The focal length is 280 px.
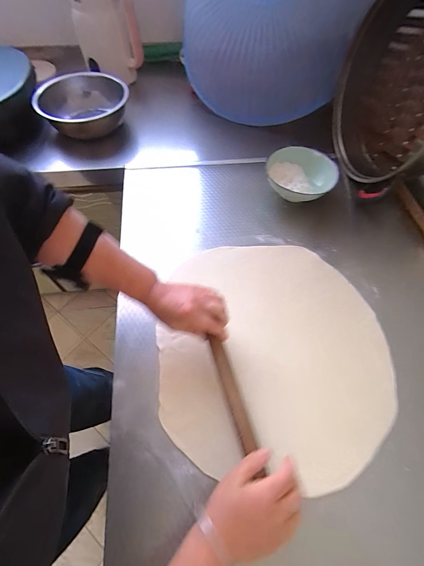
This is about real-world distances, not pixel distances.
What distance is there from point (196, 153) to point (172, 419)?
794 millimetres

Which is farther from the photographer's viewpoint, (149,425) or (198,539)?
(149,425)

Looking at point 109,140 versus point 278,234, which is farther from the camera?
point 109,140

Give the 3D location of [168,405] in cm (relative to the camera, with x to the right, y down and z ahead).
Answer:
(-6.6, 18.5, 42.3)

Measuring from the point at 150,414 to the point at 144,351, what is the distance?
99 mm

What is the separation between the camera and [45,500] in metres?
0.183

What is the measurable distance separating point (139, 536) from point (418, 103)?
90.6cm

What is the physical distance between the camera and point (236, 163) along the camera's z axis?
2.258ft

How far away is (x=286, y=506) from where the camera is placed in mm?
304

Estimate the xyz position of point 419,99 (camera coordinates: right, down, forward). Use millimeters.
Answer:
(435, -385, 588)

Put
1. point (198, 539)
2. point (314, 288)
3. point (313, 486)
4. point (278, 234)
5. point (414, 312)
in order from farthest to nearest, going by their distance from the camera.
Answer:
point (414, 312) > point (278, 234) > point (314, 288) > point (313, 486) > point (198, 539)

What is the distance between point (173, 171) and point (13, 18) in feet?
2.832

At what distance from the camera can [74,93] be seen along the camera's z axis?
77.1cm

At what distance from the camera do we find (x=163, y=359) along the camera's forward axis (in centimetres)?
46.3

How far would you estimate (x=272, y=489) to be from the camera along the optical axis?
309mm

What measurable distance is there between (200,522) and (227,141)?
866mm

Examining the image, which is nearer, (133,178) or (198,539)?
(198,539)

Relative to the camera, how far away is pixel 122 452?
400 mm

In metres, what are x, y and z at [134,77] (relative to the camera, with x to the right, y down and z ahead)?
(-0.238, -0.630, 0.858)

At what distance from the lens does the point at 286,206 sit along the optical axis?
65.0 centimetres

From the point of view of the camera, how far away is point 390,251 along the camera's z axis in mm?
678

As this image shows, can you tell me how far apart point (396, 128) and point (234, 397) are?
0.688 meters

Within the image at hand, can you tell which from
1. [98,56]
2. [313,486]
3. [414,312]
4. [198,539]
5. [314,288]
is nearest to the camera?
[198,539]
